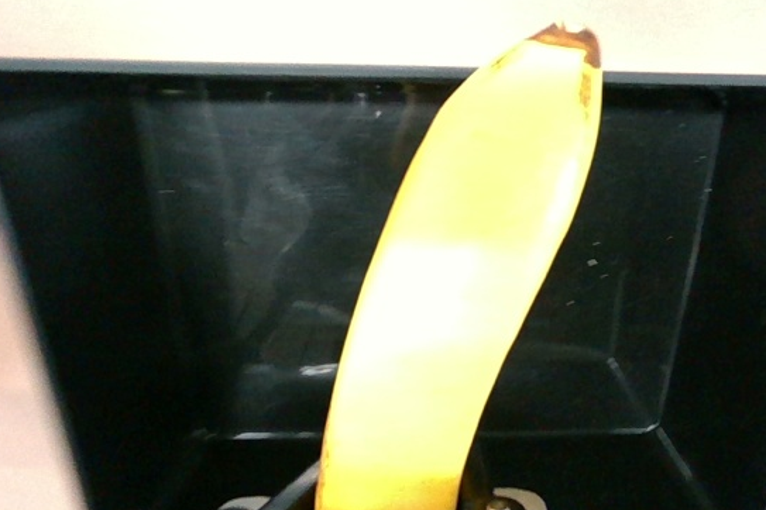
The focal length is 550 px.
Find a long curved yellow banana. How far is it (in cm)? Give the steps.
Position in the image: (484, 206)
Edges: (364, 281), (516, 333)
Apparent size = √((516 − 364)² + (333 − 281)²) = 161 px
True size ≈ 3.1 cm
Distance = focal length × true size ÷ apparent size = 550 × 3.1 ÷ 161 = 10.6 cm
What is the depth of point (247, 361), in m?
0.327
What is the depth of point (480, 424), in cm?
35.1
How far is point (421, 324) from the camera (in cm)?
10.3
